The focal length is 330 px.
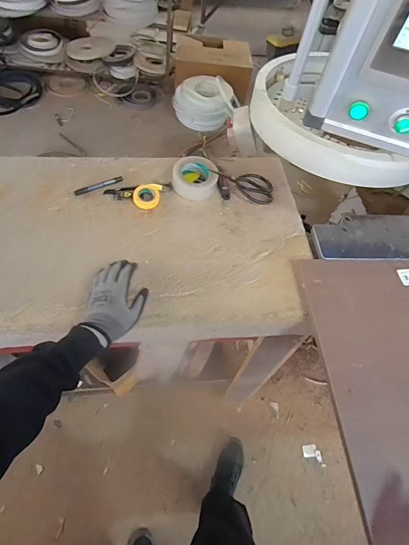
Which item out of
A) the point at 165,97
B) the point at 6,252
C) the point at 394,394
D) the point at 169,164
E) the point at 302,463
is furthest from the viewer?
the point at 165,97

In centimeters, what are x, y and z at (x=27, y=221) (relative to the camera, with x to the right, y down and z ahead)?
(-43.9, -13.3, 79.8)

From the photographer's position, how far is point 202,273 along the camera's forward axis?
2.463 ft

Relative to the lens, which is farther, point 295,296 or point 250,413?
point 250,413

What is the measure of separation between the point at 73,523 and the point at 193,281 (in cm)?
114.3

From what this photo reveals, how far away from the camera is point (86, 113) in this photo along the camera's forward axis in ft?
7.828

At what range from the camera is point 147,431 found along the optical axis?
1469mm

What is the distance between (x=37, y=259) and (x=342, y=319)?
685 mm

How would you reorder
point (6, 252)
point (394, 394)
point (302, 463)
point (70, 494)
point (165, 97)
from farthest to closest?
point (165, 97) → point (302, 463) → point (70, 494) → point (6, 252) → point (394, 394)

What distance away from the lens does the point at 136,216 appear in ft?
2.663

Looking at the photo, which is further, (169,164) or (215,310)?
(169,164)

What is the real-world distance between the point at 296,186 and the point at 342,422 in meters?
1.915

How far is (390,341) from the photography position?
2.374 ft

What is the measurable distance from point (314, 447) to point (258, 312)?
109.5 cm

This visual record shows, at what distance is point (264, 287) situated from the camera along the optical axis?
749 mm

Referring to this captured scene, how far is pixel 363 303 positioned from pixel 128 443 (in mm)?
1149

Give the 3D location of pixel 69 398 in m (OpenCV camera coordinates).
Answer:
(-0.573, 0.519, 1.468)

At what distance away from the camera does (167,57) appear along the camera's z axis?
2.381 metres

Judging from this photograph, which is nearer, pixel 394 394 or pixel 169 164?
pixel 394 394

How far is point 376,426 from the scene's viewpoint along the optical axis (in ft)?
2.048

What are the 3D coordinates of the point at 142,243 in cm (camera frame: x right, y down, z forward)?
(-14.8, -7.3, 77.3)

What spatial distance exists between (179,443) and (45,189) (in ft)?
3.787

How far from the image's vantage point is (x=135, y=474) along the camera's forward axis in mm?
1408
